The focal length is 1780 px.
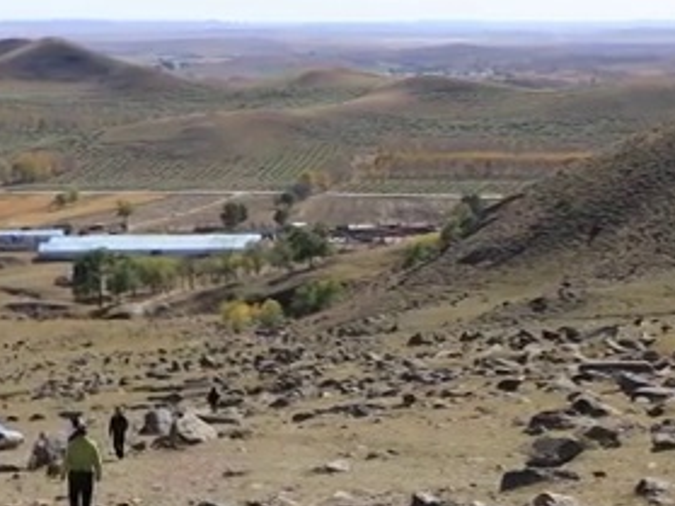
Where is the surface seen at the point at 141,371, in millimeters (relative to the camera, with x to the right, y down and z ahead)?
(-5673, 3434, 51834)

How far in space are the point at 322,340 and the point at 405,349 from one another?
26.6ft

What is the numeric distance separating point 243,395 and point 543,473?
1787 cm

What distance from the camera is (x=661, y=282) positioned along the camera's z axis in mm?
54357

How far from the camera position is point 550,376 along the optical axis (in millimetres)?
35623

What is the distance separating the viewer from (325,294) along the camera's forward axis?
3045 inches

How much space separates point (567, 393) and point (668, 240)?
2885 cm

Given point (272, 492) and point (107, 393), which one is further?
point (107, 393)

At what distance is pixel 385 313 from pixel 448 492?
37332 mm

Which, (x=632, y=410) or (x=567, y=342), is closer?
(x=632, y=410)

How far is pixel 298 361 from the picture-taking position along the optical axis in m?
46.8

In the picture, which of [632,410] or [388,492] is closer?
[388,492]

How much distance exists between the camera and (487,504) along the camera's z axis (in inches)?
834

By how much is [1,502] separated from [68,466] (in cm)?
307

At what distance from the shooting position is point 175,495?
2424 cm

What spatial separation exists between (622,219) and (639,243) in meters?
3.91

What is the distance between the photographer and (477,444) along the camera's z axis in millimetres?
27508

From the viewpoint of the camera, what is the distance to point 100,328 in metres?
73.5

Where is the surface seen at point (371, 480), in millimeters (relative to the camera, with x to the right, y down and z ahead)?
(464, 3104, 24317)

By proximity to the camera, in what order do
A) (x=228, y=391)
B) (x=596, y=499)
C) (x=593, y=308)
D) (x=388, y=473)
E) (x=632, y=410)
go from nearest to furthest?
(x=596, y=499) < (x=388, y=473) < (x=632, y=410) < (x=228, y=391) < (x=593, y=308)

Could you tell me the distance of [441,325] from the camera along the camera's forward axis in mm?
52922

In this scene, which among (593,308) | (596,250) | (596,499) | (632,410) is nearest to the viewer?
(596,499)

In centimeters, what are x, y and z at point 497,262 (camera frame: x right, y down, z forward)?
(586, 36, 6509)
